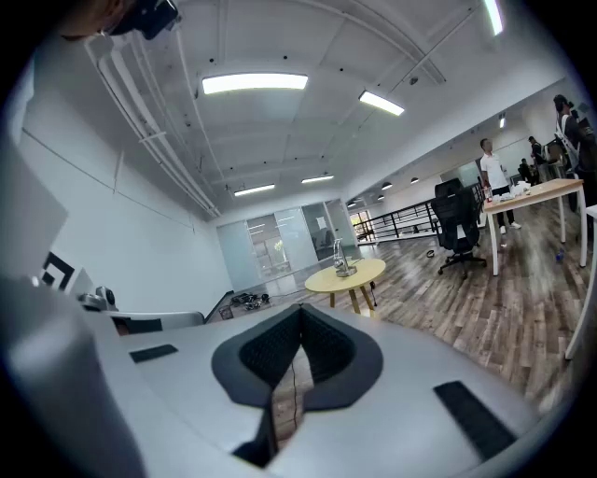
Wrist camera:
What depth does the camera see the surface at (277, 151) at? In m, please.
3.92 meters
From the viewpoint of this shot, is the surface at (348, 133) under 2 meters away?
no
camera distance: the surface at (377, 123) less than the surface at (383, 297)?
no
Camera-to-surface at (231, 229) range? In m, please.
4.84 meters
